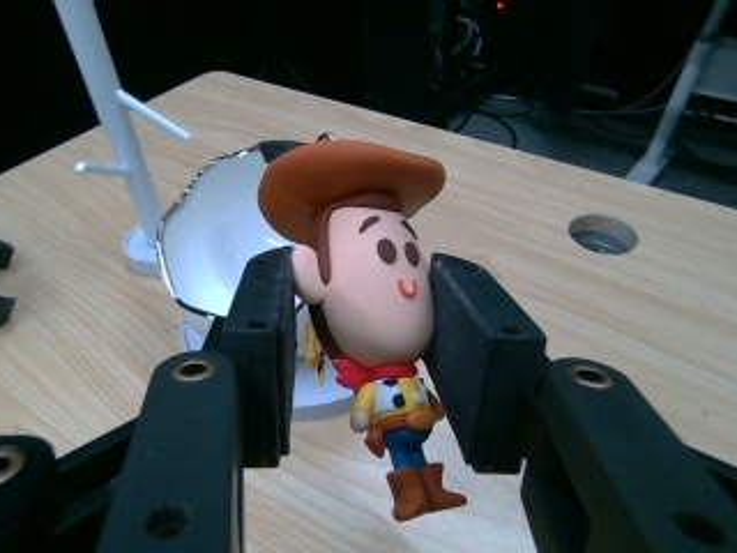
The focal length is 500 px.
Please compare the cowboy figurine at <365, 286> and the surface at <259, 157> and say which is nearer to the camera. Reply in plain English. The nearer one is the cowboy figurine at <365, 286>.
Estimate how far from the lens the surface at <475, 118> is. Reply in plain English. About 188.5 cm.
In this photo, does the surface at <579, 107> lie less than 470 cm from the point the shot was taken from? Yes.
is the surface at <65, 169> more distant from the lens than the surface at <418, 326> Yes.
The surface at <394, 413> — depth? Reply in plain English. That's 8.9 cm.
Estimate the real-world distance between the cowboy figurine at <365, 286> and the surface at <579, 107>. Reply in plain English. About 205.8 cm.
